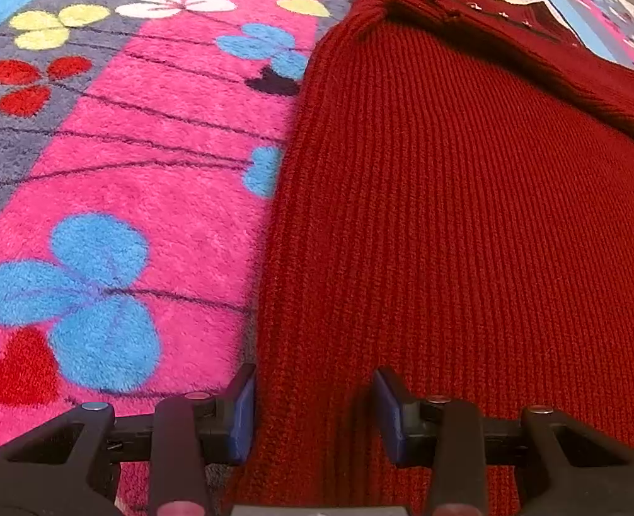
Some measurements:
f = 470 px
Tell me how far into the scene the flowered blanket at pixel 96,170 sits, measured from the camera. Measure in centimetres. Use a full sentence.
The depth of the flowered blanket at pixel 96,170 is 19.2 centimetres.
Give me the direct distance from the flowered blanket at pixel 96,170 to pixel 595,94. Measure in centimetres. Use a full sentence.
The vector from the flowered blanket at pixel 96,170 to pixel 595,94 has a length of 43.3 centimetres.
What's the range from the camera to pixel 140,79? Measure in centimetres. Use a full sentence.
The distance from the camera to pixel 140,79 is 23.4 centimetres.
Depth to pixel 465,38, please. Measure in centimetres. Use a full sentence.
The z-distance from the camera to pixel 465,38 is 36.1 centimetres.
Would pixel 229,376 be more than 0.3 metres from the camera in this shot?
Nope.
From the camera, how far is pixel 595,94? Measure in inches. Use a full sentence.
Pixel 595,94 is at a depth of 15.0 inches.
